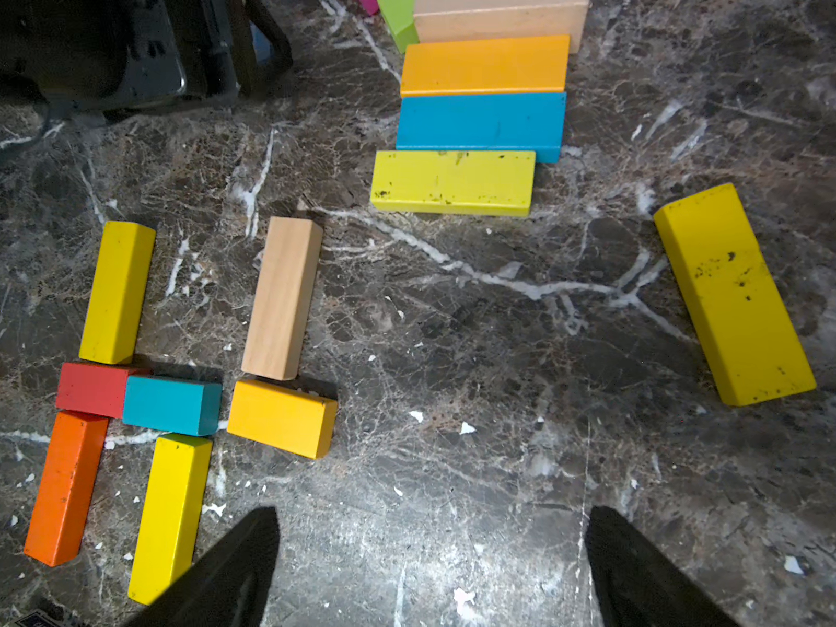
Looking at the image, is the red block at (94, 384) situated on the gripper's left or right?
[1] left [2] right
1
Is the yellow block at (752, 347) on the left or right of the gripper as seen in the photo?
[1] left [2] right
2
distance left right from fingers to the blue block at (508, 120)?
[1] 41 millimetres right [2] 41 millimetres left
1
If the hand keeps moving straight where it points, how far until the fingertips are level with the red block at (94, 384)?
[1] 127 millimetres [2] 18 millimetres [3] 66 millimetres [4] 34 millimetres
1
by how far is the blue block at (508, 120) above or below the gripper axis in the wrist cam image
[1] 94 millimetres down [2] 94 millimetres up
2
What forward distance along the gripper's axis separates the fingertips from the yellow block at (752, 347)?
[1] 45 millimetres [2] 116 millimetres [3] 72 millimetres
3
